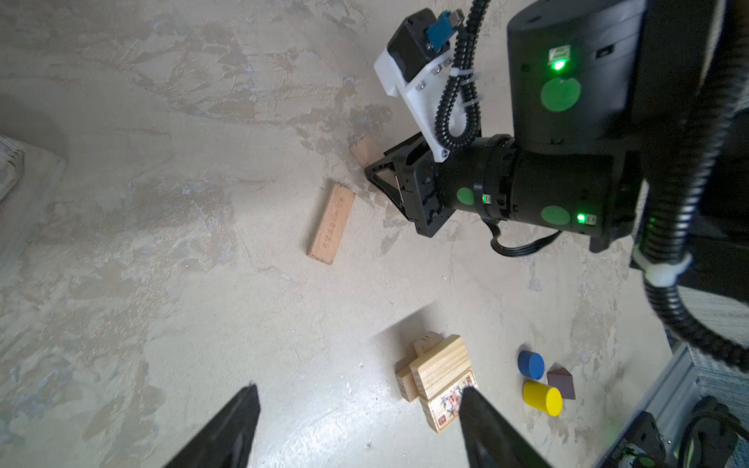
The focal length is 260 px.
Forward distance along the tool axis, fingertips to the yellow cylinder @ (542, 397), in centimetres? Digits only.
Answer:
13.4
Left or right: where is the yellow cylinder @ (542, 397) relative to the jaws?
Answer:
right
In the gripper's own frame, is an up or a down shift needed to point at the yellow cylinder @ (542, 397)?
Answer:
down
